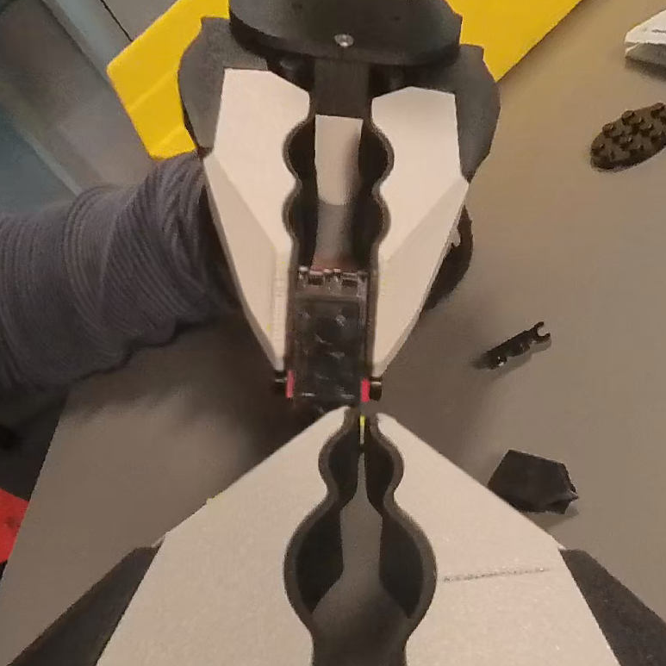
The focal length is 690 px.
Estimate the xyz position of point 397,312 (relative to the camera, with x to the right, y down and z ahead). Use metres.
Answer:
(0.015, -0.003, 0.165)

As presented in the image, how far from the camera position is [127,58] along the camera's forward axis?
488 mm

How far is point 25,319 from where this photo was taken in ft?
1.252

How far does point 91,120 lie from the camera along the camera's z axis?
270.1 centimetres

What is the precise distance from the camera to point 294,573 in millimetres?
89

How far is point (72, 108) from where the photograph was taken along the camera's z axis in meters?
2.677

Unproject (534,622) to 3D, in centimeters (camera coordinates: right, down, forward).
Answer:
(2.4, 3.5, 7.8)

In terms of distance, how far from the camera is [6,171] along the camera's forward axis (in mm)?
2884

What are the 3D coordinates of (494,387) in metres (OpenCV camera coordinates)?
(0.052, 0.020, 0.223)

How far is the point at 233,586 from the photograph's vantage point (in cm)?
8.6

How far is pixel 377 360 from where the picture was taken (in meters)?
0.158

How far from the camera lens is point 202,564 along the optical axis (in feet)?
0.295

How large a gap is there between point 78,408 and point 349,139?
25.1 cm
